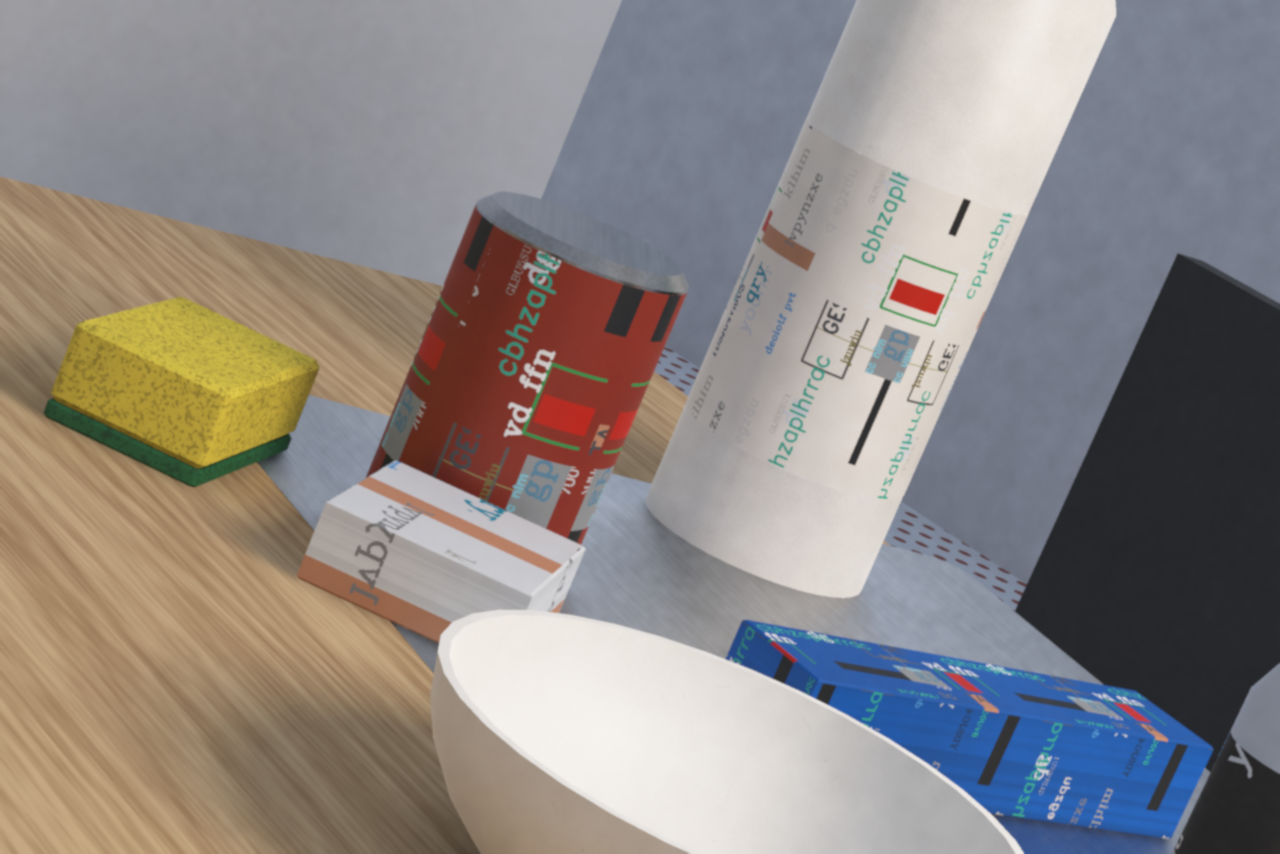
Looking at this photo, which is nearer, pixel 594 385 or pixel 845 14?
pixel 594 385

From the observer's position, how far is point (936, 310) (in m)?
1.161

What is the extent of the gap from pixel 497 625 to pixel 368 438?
12.68 inches

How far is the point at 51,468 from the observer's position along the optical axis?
3.186ft

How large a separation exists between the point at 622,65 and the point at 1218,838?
5.453 meters

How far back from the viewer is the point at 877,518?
1191 mm

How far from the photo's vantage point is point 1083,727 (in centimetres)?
102.3

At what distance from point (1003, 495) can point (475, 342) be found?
4501mm

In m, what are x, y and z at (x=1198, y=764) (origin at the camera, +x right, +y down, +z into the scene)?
(0.182, 0.110, 1.061)

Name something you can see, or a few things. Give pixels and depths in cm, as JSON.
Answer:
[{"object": "box", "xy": [1000, 728], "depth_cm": 100.3}]

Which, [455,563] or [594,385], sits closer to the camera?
[455,563]

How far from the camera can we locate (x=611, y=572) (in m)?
1.106

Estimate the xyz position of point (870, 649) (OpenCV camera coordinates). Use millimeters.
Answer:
(71, 69, 1007)

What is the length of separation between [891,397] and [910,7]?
13.9cm

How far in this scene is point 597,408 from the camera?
1.035m

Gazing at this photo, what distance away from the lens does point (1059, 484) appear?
212.48 inches

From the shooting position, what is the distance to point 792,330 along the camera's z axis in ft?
3.818

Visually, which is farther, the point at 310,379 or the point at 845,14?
the point at 845,14
